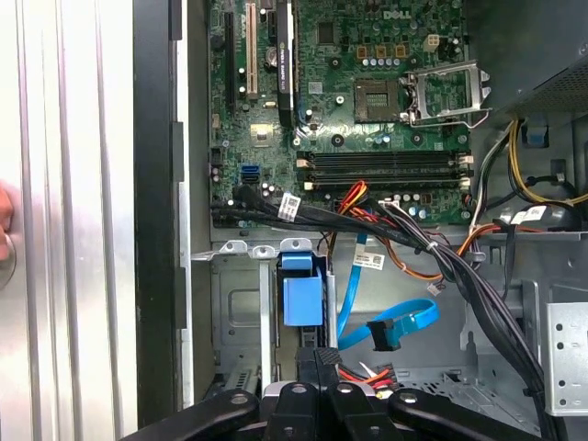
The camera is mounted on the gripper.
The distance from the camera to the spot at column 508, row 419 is 0.27 m.
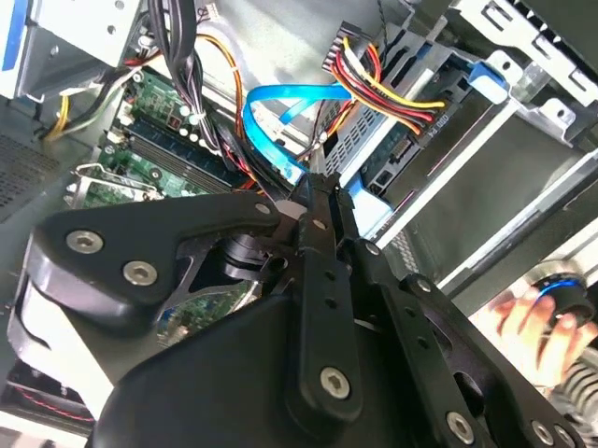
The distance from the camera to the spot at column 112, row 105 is 0.31 m.
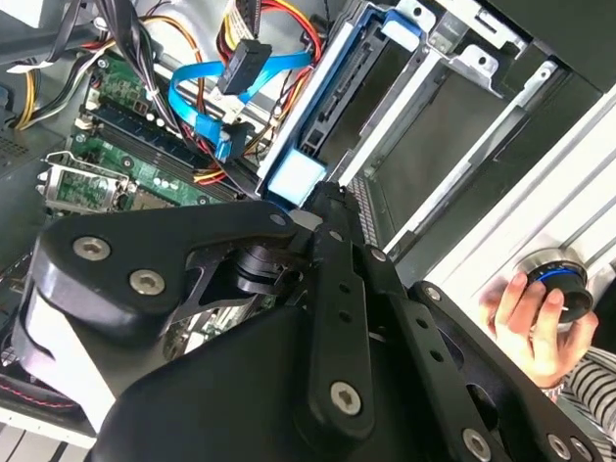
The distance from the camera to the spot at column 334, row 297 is 0.09 m.
